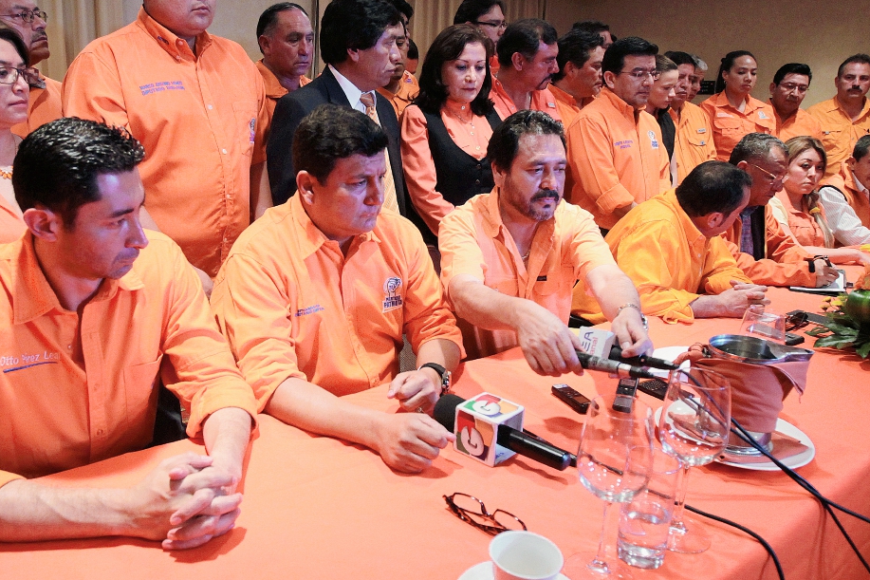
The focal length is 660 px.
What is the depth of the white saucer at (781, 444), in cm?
128.4
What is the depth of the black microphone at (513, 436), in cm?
120.9
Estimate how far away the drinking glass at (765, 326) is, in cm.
167.1
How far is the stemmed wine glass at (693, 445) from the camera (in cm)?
108.0
